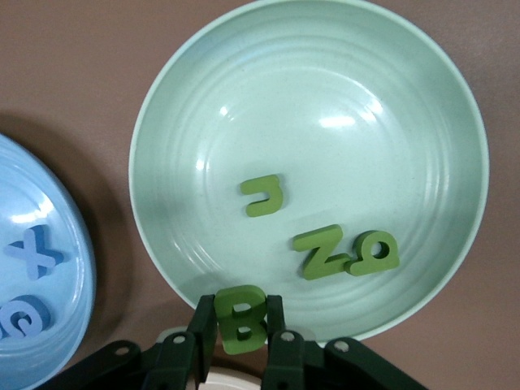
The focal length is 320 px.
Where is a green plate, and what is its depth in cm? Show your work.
Pixel: (422, 122)
Opposite edges: (139, 113), (482, 214)
Apparent span = √((482 - 139)² + (214 - 113)²) = 358 px
Real span ≈ 19.6 cm
Depth = focal length · real span / apparent span = 320 · 19.6 / 358 = 17.5 cm
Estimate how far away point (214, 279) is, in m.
0.20
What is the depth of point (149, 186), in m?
0.19
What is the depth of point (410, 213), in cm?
19.1
